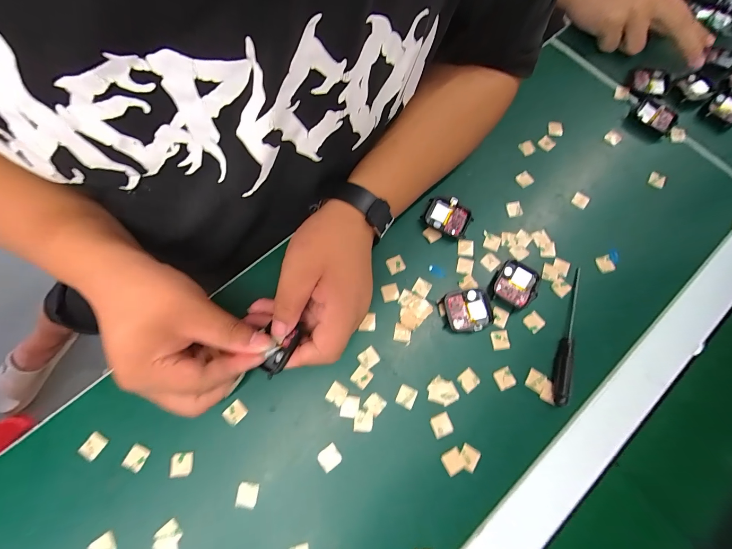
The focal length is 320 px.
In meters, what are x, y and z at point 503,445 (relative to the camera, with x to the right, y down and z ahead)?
(0.117, 0.146, 0.273)

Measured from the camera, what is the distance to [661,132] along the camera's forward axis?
367 mm

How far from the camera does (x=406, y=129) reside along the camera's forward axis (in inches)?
11.30

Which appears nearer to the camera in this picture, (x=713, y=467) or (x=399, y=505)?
(x=399, y=505)

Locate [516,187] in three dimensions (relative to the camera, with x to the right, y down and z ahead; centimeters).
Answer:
(16.4, -9.4, 34.8)

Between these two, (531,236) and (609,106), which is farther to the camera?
(609,106)

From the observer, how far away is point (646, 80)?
38.7 centimetres

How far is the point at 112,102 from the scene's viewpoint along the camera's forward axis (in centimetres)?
18.0

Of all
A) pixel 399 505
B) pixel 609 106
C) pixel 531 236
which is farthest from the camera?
pixel 609 106

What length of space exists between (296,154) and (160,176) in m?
0.102

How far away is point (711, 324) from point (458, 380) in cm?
26.6

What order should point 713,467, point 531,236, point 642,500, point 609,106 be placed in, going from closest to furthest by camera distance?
1. point 531,236
2. point 609,106
3. point 713,467
4. point 642,500

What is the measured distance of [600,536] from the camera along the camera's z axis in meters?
1.009

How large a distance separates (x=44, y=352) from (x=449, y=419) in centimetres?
119.1

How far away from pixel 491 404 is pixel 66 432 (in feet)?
1.183

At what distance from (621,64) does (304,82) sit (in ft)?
1.423

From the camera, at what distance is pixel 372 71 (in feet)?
0.688

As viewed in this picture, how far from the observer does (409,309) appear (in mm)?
304

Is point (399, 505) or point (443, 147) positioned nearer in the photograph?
point (399, 505)

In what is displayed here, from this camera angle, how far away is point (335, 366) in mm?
289

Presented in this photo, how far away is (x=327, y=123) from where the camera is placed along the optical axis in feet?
0.753

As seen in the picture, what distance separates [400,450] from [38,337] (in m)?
1.152

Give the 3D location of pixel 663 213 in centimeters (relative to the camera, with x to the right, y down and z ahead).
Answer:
(39.6, -8.1, 42.5)
